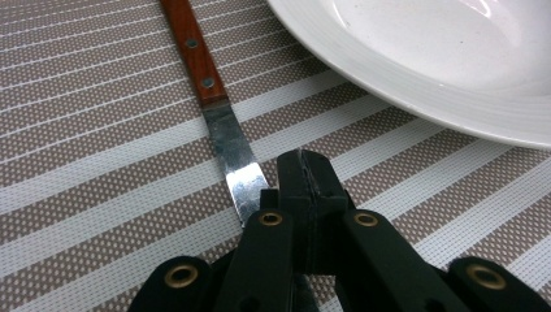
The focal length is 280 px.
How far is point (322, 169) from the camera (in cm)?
8.5
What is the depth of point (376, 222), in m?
0.07
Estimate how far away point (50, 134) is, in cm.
11.8
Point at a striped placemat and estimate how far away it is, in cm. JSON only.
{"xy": [116, 204], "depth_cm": 10.6}
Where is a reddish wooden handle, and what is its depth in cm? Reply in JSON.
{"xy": [202, 70], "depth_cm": 13.3}
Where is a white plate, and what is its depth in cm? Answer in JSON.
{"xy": [450, 56], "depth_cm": 14.9}
